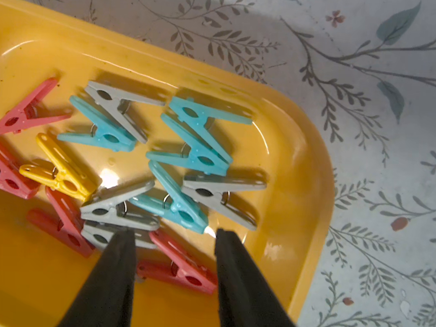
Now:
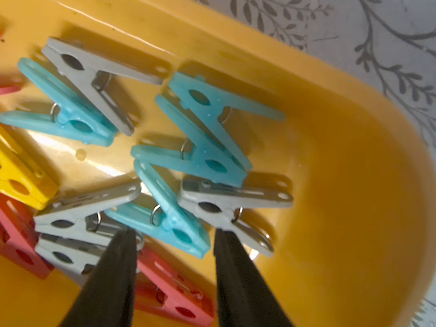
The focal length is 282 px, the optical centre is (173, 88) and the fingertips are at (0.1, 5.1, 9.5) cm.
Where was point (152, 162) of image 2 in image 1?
[161, 161]
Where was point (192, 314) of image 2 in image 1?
[199, 282]
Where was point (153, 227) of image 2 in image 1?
[164, 210]
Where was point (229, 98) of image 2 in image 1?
[210, 111]
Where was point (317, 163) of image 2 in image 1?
[280, 154]
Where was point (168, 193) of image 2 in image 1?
[173, 184]
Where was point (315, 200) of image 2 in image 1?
[283, 183]
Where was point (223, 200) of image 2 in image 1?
[213, 186]
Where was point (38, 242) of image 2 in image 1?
[83, 227]
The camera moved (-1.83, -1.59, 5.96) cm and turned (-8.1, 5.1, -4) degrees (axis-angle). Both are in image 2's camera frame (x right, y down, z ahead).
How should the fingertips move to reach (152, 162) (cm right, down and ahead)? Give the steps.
Same point in image 1: (161, 161)
Lens distortion: small
With the camera's turn undone = (161, 161) rotated by (8.1, -5.1, 4) degrees = (133, 118)
Shift in y = 118 − 162 = -44 px
Pixels from centre = 118 − 88 = 30 px
Depth = (focal length × move down − pixels from centre × move ahead) / shift = (282 × (-1.59) − 30 × 5.96) / (-44) = (-448.38 − 178.8) / (-44) = -627.18 / (-44) = 14.3 cm
Right of the camera ≈ -1.1 cm
Down from the camera ≈ 3.5 cm
From the fingertips = (right, down, depth) − fingertips = (-1.1, 3.5, 14.3) − (0.1, 5.1, 9.5) = (-1.2, -1.6, 4.8) cm
Between the fingers? no
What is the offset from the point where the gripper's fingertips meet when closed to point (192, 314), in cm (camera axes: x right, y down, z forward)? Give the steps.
Same point in image 1: (199, 282)
Lens distortion: small
With the camera's turn undone = (199, 282) rotated by (8.1, -5.1, 4) degrees = (162, 228)
Shift in y = 228 − 314 = -86 px
Pixels from centre = 228 − 88 = 140 px
Depth = (focal length × move down − pixels from centre × move ahead) / shift = (282 × (-1.59) − 140 × 5.96) / (-86) = (-448.38 − 834.4) / (-86) = -1282.78 / (-86) = 14.9 cm
Right of the camera ≈ 1.0 cm
Down from the camera ≈ 11.2 cm
From the fingertips = (right, down, depth) − fingertips = (1.0, 11.2, 14.9) − (0.1, 5.1, 9.5) = (0.9, 6.1, 5.4) cm
Between the fingers? no
